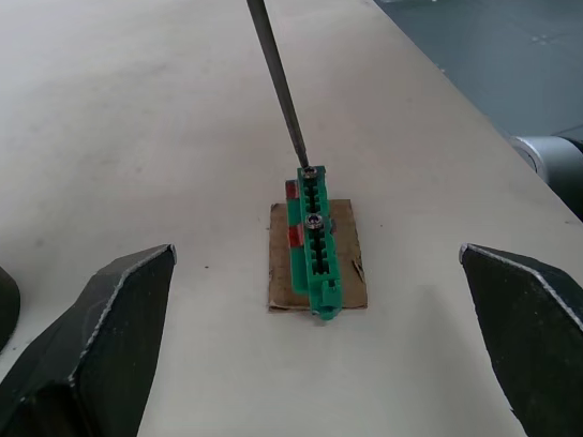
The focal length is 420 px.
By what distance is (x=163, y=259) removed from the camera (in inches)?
3.70

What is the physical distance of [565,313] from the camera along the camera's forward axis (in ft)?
0.217

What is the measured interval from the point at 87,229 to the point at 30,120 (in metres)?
0.089

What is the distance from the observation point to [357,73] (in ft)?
0.648

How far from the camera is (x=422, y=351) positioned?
0.349 feet

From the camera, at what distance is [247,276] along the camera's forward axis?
12.8cm

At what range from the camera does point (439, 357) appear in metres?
0.105

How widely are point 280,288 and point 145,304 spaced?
4.8cm

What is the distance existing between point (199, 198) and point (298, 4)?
0.162 meters

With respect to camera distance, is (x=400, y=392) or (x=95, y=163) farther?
(x=95, y=163)

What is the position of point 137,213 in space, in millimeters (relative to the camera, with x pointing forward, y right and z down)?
(150, -55, -2)

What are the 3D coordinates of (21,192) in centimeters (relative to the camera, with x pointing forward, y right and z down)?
(16.4, -10.7, -1.0)

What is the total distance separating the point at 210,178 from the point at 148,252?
0.069 meters

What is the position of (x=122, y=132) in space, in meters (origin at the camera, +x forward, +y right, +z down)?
(0.184, -0.074, -0.038)

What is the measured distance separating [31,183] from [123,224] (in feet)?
0.171

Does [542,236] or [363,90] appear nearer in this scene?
[542,236]

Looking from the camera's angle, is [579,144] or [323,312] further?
[579,144]

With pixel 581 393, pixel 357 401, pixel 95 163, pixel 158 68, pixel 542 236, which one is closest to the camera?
pixel 581 393

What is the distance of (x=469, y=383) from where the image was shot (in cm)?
9.9

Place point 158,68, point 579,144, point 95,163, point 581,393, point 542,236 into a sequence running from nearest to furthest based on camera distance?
1. point 581,393
2. point 542,236
3. point 95,163
4. point 158,68
5. point 579,144

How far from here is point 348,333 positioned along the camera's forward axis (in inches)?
4.42

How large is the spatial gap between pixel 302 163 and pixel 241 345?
60 millimetres

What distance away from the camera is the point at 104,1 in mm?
290
